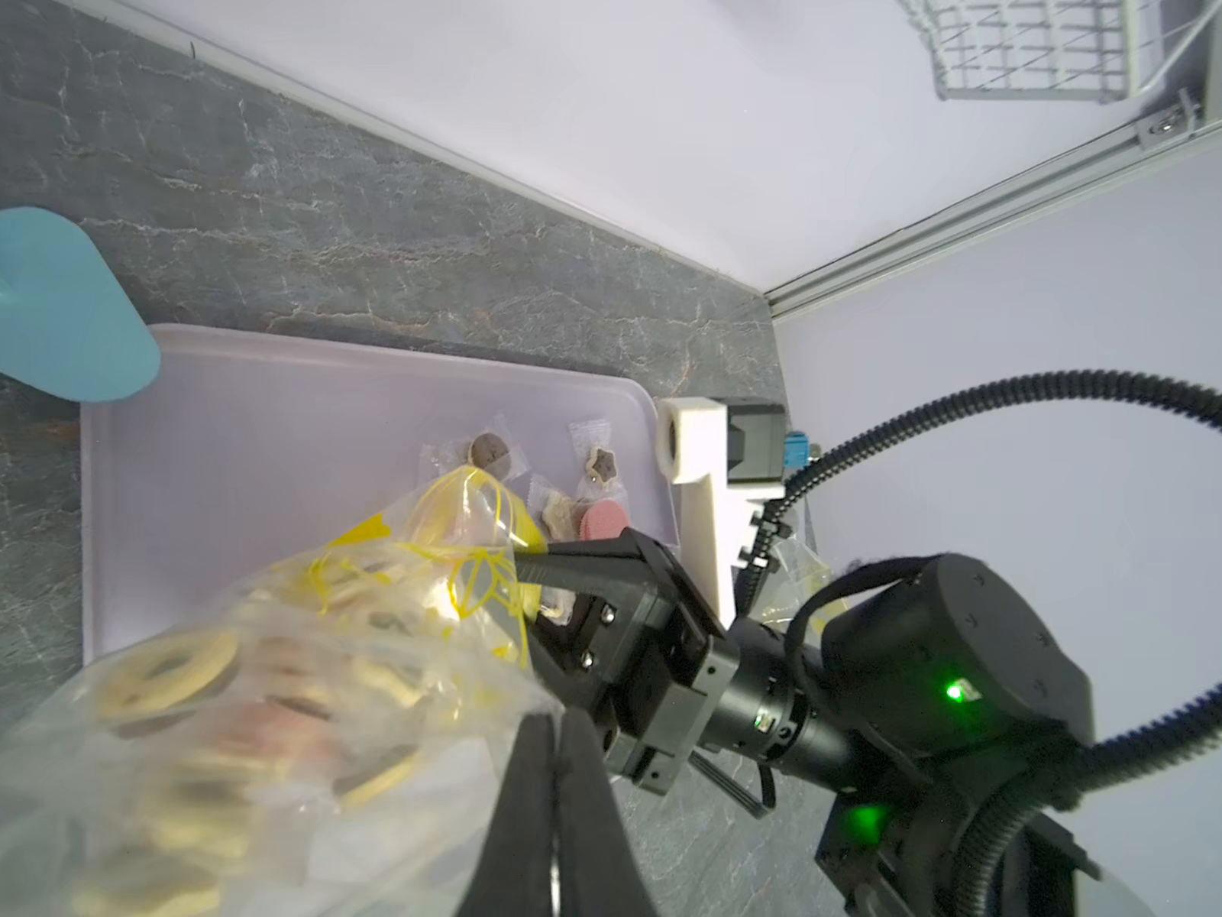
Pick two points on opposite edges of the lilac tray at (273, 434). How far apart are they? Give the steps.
Physical span ≈ 37.0 cm
Edge pixels: (82, 501), (642, 389)
Span in the image = √((642 - 82)² + (501 - 389)²) = 571 px
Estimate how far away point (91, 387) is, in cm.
20.0
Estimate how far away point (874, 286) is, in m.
0.642
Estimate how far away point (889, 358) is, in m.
0.631
